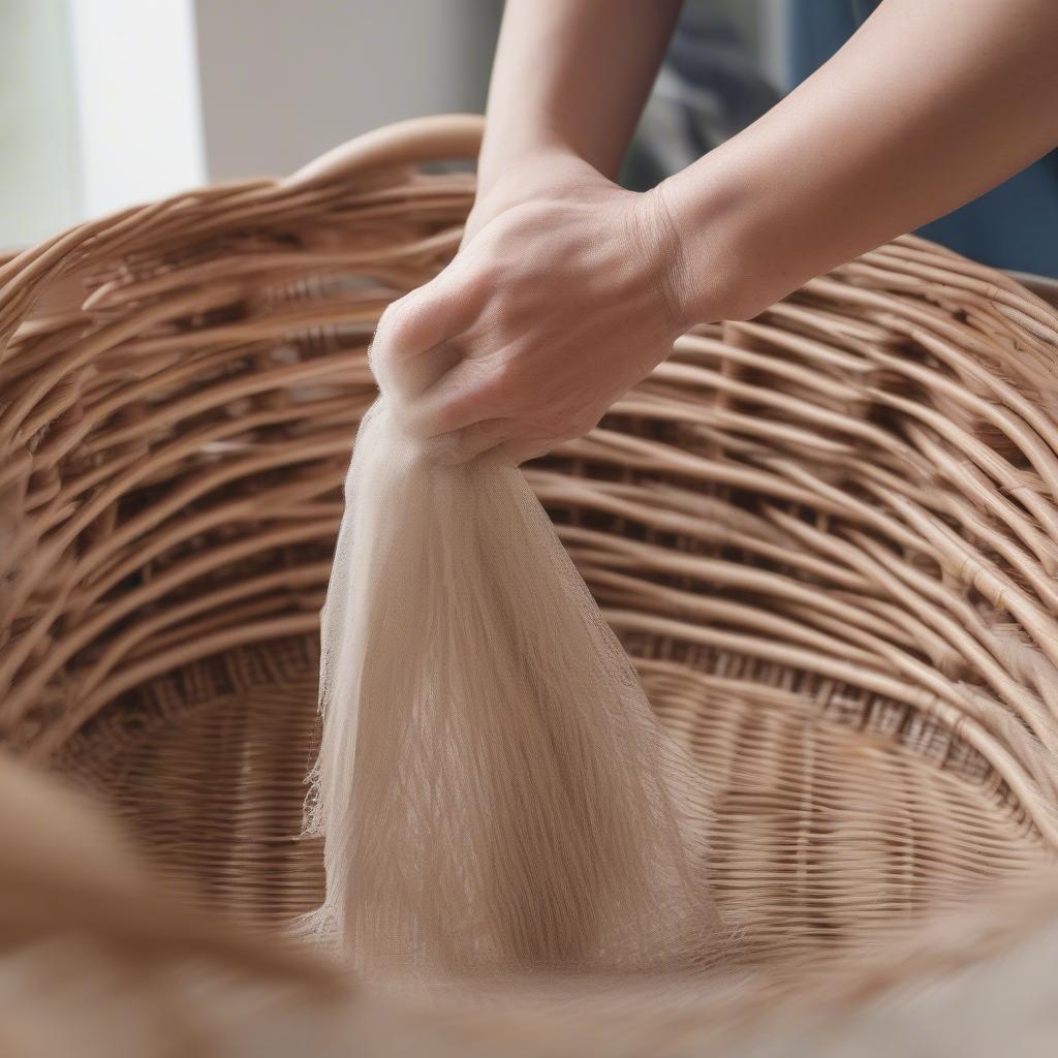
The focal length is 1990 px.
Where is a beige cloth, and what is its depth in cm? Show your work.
Position in the image: (488, 743)
Edge pixels: (373, 408), (568, 971)
Apparent size = √((568 − 373)² + (971 − 408)²) = 596 px
True size ≈ 24.0 cm
Depth = focal length × true size ÷ apparent size = 1990 × 24.0 ÷ 596 = 80.1 cm
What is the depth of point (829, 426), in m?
1.016
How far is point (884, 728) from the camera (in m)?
0.997
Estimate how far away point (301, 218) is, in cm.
105.6
